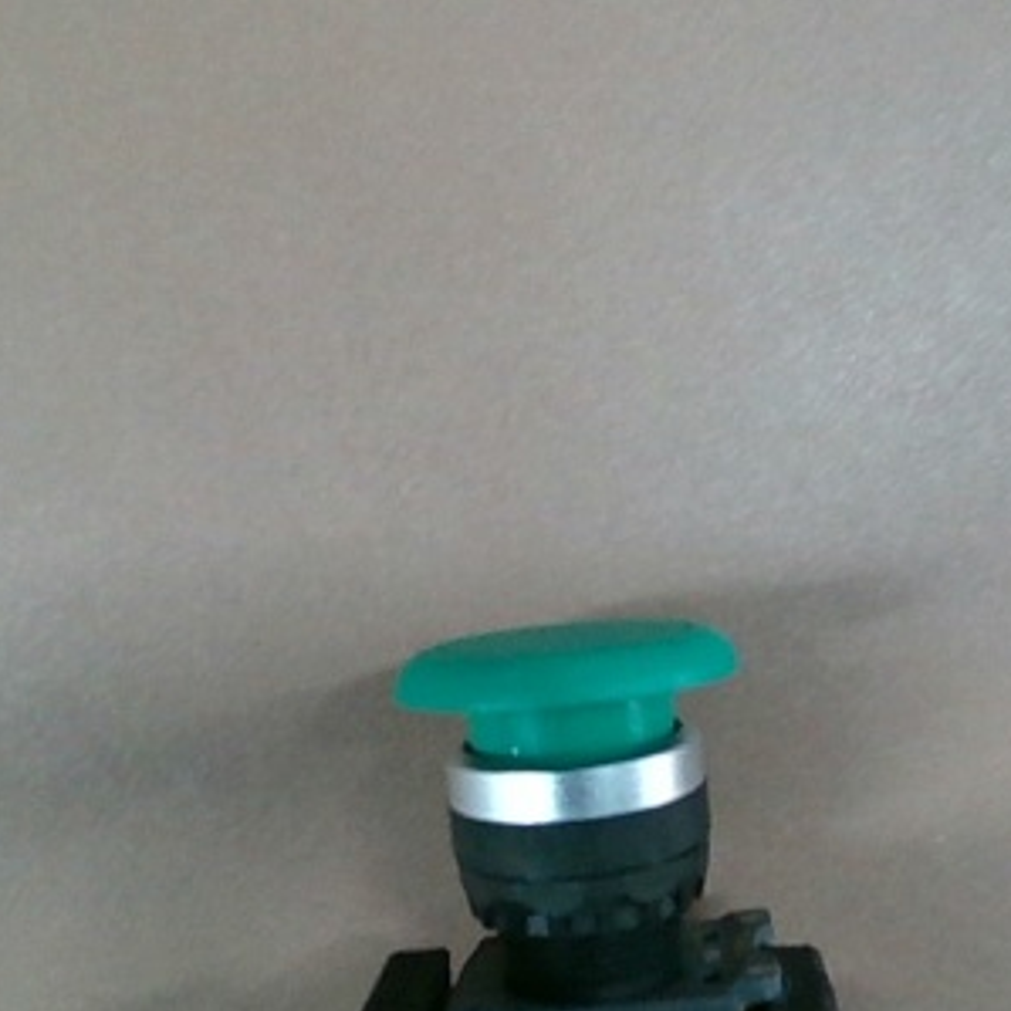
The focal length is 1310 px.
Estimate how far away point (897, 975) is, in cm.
18.0
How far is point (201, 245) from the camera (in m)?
0.176
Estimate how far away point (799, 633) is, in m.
0.178
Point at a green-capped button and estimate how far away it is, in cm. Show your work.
Pixel: (562, 691)
Endpoints: (443, 711), (731, 675)
Size in the image = sqrt((731 - 443)**2 + (711 - 675)**2) = 290 px
Physical size ~ 3.2 cm
Distance from the camera = focal length * physical size / size in the image = 1310 * 3.2 / 290 = 14.5 cm
